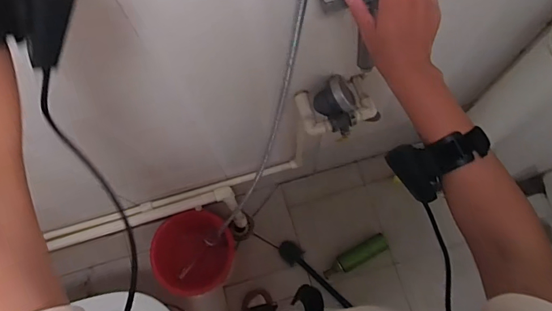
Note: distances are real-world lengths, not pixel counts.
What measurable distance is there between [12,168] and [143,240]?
1.095 metres

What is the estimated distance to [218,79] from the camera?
31.28 inches

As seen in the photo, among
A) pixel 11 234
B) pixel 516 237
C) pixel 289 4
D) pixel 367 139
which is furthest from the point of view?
pixel 367 139

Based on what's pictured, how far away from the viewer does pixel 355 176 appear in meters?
1.552

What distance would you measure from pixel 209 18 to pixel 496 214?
0.441 meters

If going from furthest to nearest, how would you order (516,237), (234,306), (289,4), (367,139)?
(234,306) > (367,139) > (289,4) > (516,237)

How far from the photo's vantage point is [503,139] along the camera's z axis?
1.786 m

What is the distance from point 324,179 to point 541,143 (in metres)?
0.822

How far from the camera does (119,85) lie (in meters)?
0.745

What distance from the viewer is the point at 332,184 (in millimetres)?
1579

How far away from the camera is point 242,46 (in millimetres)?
690

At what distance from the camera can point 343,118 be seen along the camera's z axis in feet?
2.992

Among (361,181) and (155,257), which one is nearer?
(155,257)

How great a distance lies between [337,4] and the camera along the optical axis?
545mm

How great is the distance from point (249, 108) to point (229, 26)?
1.040 feet

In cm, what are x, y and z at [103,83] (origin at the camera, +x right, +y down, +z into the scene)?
(-29.1, -12.1, 72.9)

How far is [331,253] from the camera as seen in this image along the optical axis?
1589mm

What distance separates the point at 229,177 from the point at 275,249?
14.01 inches

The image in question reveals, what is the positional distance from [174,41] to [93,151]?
1.332 feet

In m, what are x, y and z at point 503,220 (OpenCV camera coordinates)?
(0.243, 0.069, 0.462)

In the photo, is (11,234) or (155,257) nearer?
(11,234)

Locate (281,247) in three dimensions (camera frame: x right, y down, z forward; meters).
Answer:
(0.019, 0.327, 1.548)

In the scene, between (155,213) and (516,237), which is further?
(155,213)
